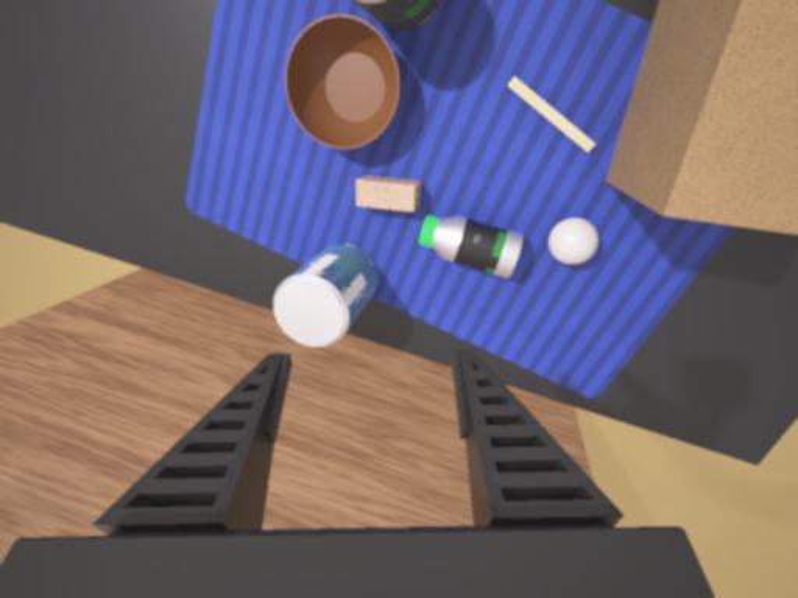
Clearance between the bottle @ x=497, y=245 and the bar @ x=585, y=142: 9.0 centimetres
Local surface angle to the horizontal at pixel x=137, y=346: 90°
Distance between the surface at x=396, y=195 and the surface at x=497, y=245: 10.7 centimetres
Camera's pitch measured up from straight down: 26°
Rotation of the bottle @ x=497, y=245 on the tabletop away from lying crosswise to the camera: 14°
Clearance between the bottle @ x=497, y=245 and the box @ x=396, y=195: 1.3 centimetres
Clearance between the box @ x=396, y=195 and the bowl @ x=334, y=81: 3.0 centimetres
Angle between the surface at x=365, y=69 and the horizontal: 0°
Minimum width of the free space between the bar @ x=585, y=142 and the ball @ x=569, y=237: 5.8 centimetres
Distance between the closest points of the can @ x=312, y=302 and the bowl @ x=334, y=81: 10.2 centimetres
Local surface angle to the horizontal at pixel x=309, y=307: 0°
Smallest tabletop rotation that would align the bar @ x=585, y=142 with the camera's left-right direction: 36°
